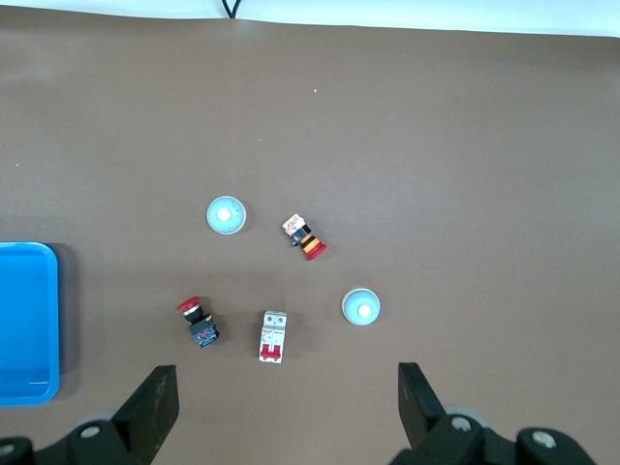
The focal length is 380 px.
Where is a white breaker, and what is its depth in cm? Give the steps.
Pixel: (272, 335)
Endpoints: (269, 363), (276, 311)
Apparent span = √((276 - 269)² + (363 - 311)²) = 52 px
True span ≈ 8.1 cm
Distance from the camera = focal length × true span / apparent span = 380 × 8.1 / 52 = 59.2 cm
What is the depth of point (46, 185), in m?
0.620
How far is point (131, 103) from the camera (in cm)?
62.3
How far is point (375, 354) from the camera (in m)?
0.649
